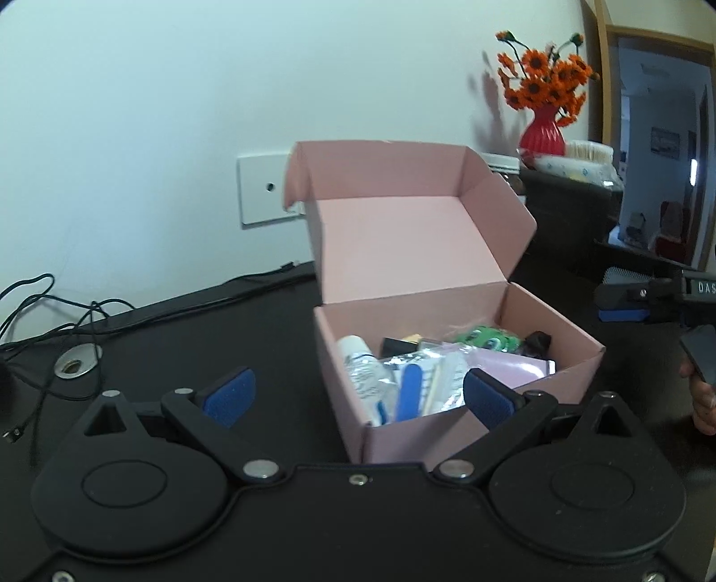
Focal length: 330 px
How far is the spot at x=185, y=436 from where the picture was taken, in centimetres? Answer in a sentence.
The spot at x=185, y=436 lies at roughly 7.3 cm from the camera.
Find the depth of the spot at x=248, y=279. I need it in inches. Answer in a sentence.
The estimated depth of the spot at x=248, y=279 from the camera is 16.8 in.
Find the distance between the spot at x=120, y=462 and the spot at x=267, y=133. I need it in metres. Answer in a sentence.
The direct distance between the spot at x=120, y=462 and the spot at x=267, y=133 works out to 0.439 m.
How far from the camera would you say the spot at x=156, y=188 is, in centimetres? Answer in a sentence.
From where the picture was taken, the spot at x=156, y=188 is about 33.9 cm away.
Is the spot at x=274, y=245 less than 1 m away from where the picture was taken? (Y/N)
Y
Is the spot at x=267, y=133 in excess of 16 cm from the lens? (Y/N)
Y
